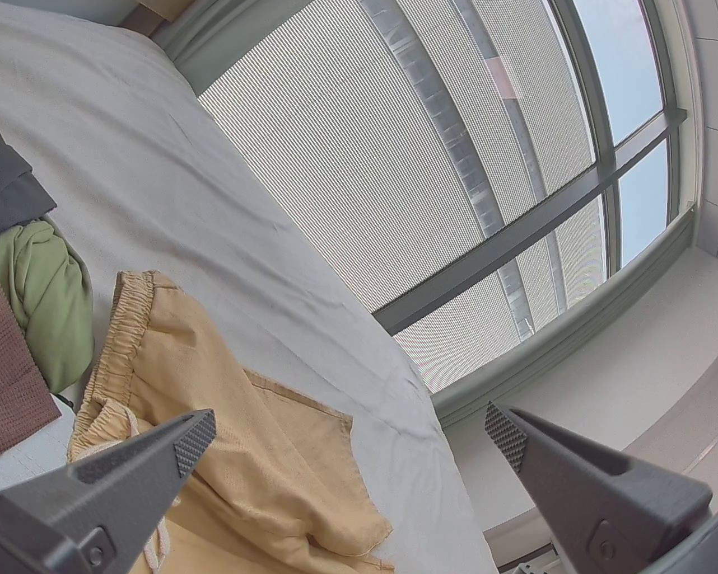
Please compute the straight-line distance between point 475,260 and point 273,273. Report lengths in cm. 116.6 cm
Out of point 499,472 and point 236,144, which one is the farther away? Point 499,472
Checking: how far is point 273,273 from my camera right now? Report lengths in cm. 62.0 cm
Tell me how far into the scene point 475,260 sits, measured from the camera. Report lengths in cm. 146.2 cm
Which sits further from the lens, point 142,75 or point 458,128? Point 458,128
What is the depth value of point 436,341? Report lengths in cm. 166.4 cm
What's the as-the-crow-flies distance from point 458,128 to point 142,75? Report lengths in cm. 117.7 cm
